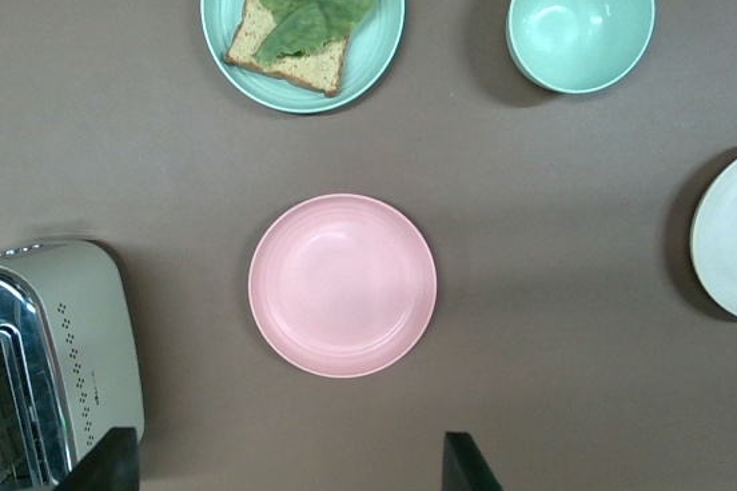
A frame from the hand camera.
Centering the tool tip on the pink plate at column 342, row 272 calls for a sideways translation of 2.9 centimeters to the right.
